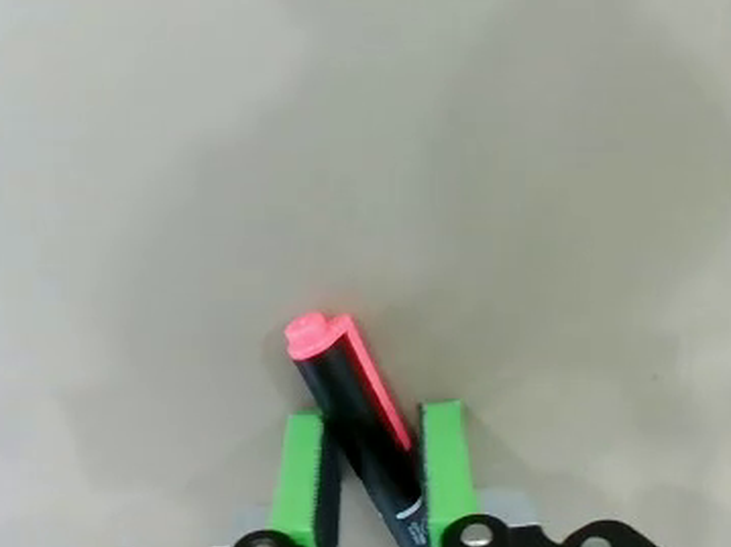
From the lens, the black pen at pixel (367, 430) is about 14.9 centimetres away.
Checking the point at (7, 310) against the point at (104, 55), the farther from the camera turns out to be the point at (7, 310).
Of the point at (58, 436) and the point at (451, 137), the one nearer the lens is the point at (451, 137).
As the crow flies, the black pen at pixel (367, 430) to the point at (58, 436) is 7.7 centimetres.
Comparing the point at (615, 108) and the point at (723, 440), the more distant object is the point at (723, 440).
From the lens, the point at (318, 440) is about 14.4 centimetres away.
